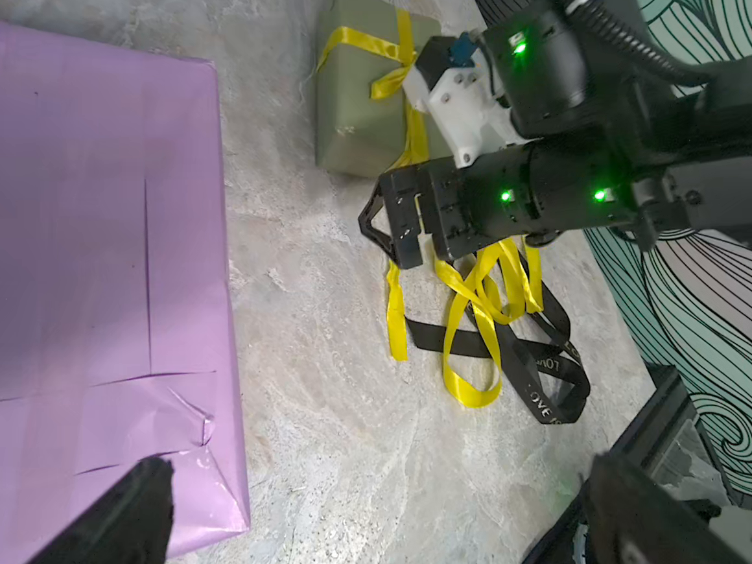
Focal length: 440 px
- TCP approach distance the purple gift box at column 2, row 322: 8 cm
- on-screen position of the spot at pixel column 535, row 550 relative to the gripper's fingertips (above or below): below
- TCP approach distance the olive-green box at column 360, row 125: 33 cm
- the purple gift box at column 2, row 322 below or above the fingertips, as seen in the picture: above
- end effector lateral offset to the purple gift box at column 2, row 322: left: 15 cm
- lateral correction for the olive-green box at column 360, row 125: left
